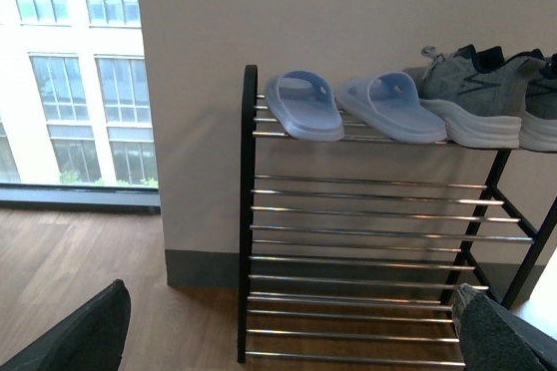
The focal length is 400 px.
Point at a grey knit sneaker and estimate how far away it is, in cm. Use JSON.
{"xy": [546, 130], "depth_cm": 47.2}
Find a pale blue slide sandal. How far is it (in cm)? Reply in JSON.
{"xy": [299, 98], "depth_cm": 58.7}
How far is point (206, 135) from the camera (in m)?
0.747
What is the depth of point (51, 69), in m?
1.162
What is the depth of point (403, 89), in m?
0.546
